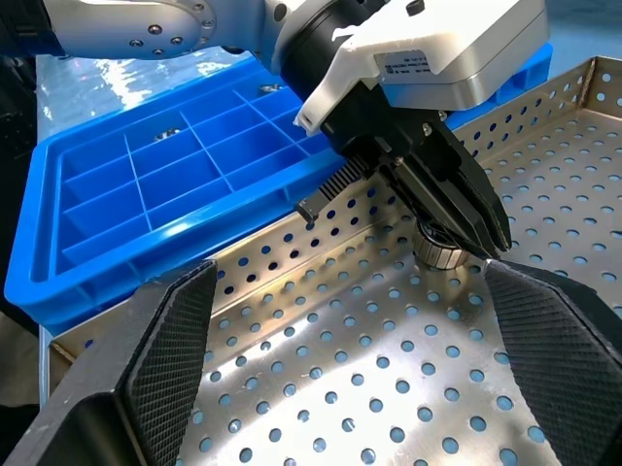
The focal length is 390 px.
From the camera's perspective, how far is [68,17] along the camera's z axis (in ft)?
0.543

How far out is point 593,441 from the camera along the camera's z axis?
0.211ft

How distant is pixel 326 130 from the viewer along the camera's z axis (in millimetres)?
178

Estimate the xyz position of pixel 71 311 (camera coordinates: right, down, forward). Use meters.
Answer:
(-0.122, 0.040, 0.196)

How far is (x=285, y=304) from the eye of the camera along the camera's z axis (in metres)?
0.225

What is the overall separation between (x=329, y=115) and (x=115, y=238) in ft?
0.547

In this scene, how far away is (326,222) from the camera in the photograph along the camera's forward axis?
0.777 ft

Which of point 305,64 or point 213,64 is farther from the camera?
point 213,64

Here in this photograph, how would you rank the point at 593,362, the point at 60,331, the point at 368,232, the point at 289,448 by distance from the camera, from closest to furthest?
the point at 593,362, the point at 289,448, the point at 60,331, the point at 368,232

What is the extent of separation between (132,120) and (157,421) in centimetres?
35.2

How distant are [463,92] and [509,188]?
0.552ft

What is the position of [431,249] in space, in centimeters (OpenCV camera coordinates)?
(6.8, 0.9, 21.3)

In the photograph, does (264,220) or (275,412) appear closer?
(275,412)

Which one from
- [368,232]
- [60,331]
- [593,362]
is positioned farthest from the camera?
[368,232]

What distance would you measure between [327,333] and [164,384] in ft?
0.470

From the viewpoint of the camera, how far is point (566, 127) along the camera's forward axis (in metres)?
0.289

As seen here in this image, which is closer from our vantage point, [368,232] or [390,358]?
[390,358]

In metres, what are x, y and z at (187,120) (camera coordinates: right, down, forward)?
(-0.108, -0.101, 0.345)

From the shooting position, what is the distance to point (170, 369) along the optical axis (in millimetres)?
71

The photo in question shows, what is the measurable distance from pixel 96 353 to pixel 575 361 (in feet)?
0.274

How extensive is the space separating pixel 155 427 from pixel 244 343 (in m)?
0.150

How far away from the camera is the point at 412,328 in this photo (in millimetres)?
195

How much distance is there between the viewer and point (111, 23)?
6.72 inches
